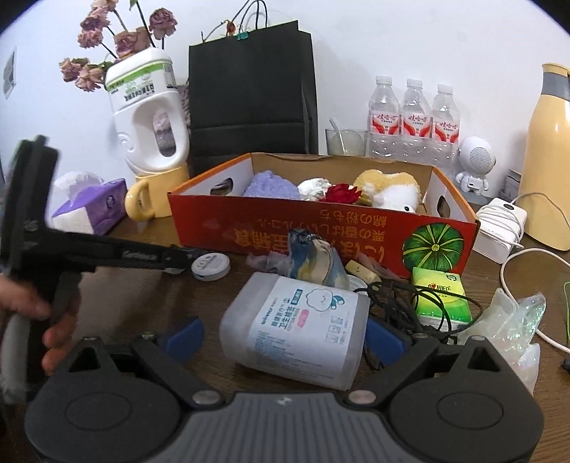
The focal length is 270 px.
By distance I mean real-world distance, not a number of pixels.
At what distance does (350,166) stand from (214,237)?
25.1cm

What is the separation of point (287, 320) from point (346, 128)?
486 mm

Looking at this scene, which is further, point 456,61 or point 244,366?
point 456,61

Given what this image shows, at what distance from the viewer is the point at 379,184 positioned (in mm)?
348

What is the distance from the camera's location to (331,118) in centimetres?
50.0

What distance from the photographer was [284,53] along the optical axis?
360 millimetres

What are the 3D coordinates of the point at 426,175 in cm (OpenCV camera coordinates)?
(22.5, -12.9, 36.6)

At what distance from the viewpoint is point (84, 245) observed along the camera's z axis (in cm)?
13.6

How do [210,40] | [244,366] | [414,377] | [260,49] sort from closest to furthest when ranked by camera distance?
[414,377], [244,366], [260,49], [210,40]

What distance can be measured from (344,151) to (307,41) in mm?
244

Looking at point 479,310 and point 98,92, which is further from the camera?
point 98,92

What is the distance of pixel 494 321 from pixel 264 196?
33.8 centimetres

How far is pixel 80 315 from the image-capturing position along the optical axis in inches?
8.32

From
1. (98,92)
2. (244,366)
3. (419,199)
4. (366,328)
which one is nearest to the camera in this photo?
(366,328)

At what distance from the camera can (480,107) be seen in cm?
36.7

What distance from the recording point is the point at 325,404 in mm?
53

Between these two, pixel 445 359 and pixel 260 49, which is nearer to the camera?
pixel 445 359

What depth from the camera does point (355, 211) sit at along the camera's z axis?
0.699ft

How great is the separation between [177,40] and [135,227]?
50.0 centimetres

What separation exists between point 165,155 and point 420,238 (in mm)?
414

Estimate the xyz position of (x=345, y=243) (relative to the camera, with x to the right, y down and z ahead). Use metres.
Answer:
(0.054, -0.012, 0.233)

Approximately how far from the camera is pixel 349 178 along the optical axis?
40.9 cm

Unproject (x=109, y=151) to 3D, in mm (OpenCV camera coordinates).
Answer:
(-612, -364, 723)
